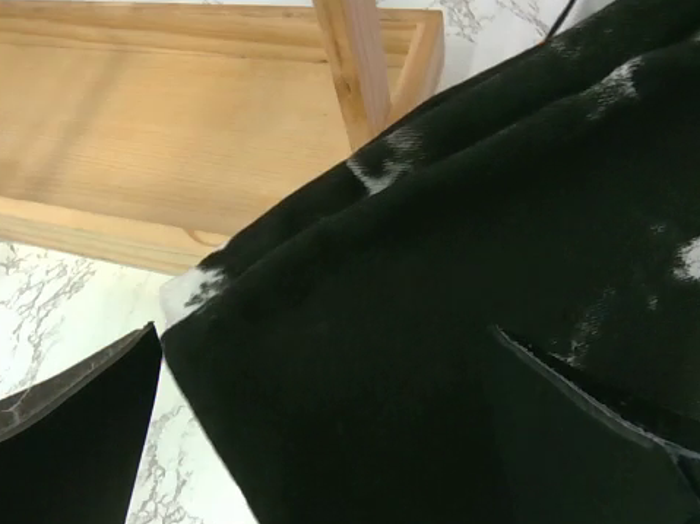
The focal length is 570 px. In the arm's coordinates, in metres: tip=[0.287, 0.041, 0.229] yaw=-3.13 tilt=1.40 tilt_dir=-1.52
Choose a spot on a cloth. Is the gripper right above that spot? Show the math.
Cloth: pixel (586, 199)
Where the gripper would land: (328, 362)
Error right in the image ≈ 0.074 m
Error up in the image ≈ 0.036 m
Image right, in the arm's axes = (cos(yaw), sin(yaw)) = (cos(-3.13), sin(-3.13)) = (-1.000, -0.012)
Image up, in the arm's axes = (-sin(yaw), cos(yaw)) = (0.012, -1.000)
Move = error right · image right + error up · image up = 0.074 · (-1.000, -0.012) + 0.036 · (0.012, -1.000) = (-0.074, -0.037) m
New position = tip + move = (0.287, 0.041) + (-0.074, -0.037) = (0.213, 0.004) m
Distance to move = √((-0.074)² + (-0.037)²) = 0.083 m
Lined up (within 0.02 m)? 0.083 ≥ 0.02, so no
